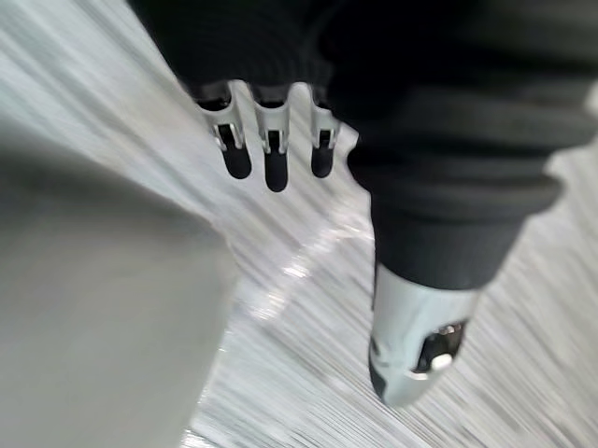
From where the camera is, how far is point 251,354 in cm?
54.5

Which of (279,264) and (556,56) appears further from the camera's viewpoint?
(279,264)

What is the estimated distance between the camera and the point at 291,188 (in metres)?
0.59

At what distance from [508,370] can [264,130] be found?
99.3 centimetres

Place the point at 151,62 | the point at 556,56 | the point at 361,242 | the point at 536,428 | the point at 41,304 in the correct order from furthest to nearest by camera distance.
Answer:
the point at 536,428, the point at 361,242, the point at 151,62, the point at 41,304, the point at 556,56

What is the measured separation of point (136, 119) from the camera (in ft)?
1.63

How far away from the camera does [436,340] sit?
0.227 feet

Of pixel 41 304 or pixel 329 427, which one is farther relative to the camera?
pixel 329 427

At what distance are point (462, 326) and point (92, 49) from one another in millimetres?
664

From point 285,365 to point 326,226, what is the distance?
0.30 metres

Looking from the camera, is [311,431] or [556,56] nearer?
[556,56]

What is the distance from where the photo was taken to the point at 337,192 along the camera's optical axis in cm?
63.3

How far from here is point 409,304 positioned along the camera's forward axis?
0.07 m

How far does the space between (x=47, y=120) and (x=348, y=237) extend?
0.57 metres

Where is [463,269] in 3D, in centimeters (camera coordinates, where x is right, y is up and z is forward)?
(3.3, -0.8, 6.0)

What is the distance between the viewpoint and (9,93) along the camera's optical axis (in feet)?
1.43

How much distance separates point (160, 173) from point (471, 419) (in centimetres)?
94.6

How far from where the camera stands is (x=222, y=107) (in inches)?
5.38

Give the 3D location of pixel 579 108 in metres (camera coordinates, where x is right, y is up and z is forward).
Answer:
(0.046, 0.021, 0.047)

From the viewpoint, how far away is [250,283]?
551mm

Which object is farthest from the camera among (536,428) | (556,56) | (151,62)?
(536,428)

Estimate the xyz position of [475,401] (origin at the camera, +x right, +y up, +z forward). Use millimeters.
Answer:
(445, -452, 754)

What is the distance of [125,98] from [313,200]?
15.13 inches
